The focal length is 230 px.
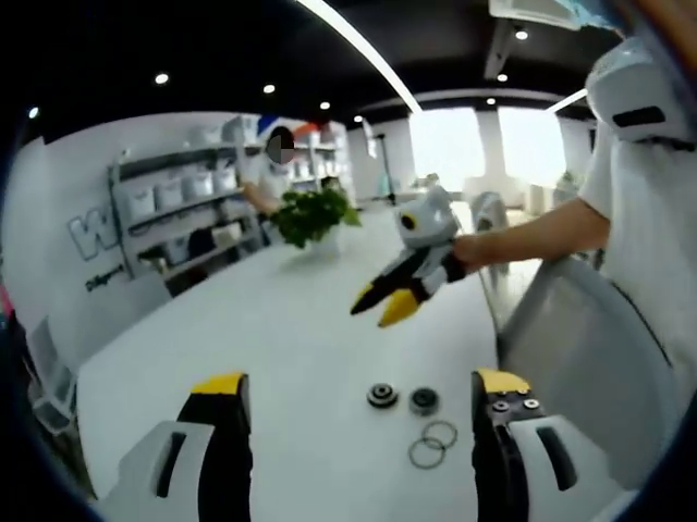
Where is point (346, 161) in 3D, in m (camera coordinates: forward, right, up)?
(4.735, -0.182, 2.330)

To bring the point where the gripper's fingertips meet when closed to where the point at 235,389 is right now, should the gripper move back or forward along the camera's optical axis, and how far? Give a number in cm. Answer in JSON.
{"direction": "back", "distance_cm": 3.3}

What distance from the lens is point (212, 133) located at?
1808mm

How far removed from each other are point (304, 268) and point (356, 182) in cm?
485.0

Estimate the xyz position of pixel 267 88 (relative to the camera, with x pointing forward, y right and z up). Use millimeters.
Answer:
(2195, -1145, 2332)

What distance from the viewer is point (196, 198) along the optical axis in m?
1.722

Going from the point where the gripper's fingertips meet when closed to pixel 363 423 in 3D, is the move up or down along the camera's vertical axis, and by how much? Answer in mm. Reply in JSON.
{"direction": "down", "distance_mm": 153}

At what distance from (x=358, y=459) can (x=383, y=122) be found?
596.7cm

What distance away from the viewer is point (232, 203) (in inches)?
105.68

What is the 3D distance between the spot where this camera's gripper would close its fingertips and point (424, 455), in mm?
200

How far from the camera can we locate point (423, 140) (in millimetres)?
4577

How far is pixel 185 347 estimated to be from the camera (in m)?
0.470

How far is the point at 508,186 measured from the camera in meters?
4.069

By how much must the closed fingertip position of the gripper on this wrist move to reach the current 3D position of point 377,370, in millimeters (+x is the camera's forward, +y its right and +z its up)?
(239, 33, -112)

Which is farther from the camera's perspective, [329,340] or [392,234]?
[392,234]

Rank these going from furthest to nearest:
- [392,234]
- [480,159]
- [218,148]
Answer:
[480,159]
[218,148]
[392,234]

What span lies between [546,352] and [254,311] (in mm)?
677

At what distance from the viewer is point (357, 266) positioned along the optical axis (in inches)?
31.76

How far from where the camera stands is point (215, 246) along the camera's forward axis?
80.63 inches

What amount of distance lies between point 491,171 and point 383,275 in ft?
17.290

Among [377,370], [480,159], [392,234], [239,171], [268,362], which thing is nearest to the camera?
[377,370]

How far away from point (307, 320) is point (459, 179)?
5.095 m

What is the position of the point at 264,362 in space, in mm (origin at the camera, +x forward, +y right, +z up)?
(407, -181, -190)

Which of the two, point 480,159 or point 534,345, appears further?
point 480,159

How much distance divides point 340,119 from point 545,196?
4.668 metres

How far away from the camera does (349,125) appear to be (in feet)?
15.973

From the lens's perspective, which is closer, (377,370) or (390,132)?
(377,370)
